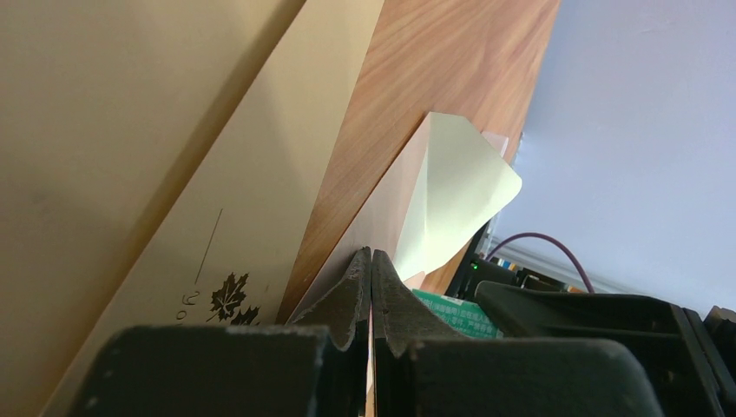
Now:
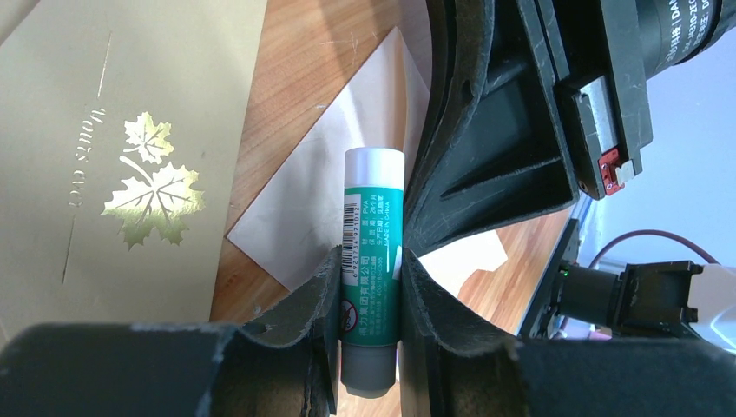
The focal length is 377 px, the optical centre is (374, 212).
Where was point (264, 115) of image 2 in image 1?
[317, 229]
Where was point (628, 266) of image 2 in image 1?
[524, 276]
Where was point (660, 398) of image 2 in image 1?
on the gripper
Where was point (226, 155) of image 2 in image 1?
[283, 283]
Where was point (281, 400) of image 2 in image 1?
on the gripper
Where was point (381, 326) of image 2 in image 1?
moved
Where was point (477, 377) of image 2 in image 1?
on the gripper
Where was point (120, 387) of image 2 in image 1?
on the gripper
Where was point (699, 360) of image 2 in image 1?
on the gripper
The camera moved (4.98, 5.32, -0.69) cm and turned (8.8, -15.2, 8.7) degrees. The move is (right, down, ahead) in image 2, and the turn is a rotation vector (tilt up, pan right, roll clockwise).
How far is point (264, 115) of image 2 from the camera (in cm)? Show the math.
In image 1: (317, 229)
Lens distortion: small
Without the rotation = (317, 229) rotated by (-8.8, 15.2, -8.7) degrees = (425, 289)
Parallax in y = 289 - 115 = 174 px
Pixels from centre = 289 - 212 = 77 px
Depth = (focal length * move down - pixels from centre * move ahead) / parallax = (377 * 5.32 - 77 * (-0.69)) / 174 = (2005.64 - (-53.13)) / 174 = 2058.77 / 174 = 11.8 cm
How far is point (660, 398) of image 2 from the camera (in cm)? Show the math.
In image 1: it moves with the camera, so can't triangulate
Estimated depth: about 3.1 cm
